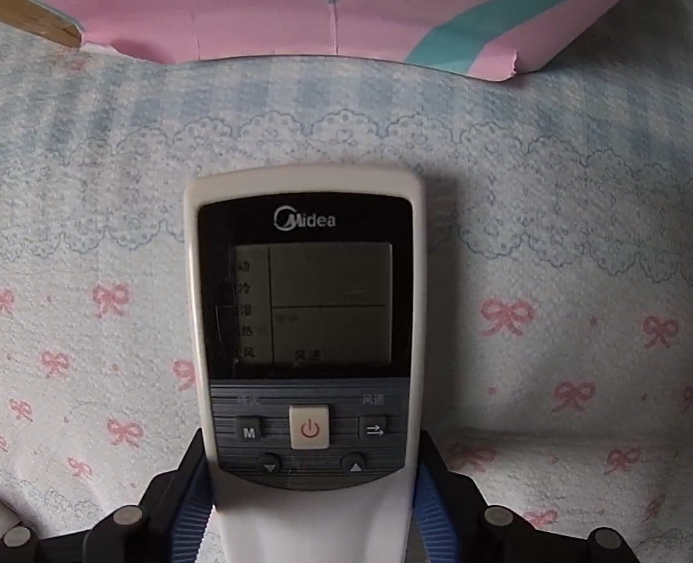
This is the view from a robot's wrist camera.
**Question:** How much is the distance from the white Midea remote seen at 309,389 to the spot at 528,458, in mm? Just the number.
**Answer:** 76

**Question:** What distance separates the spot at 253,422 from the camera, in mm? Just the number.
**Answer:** 90

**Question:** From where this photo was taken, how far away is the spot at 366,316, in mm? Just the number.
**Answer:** 89

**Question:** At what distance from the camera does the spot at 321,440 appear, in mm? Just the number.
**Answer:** 91

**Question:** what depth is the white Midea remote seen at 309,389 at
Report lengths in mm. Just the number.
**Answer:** 90

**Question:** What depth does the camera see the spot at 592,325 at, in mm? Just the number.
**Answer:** 102

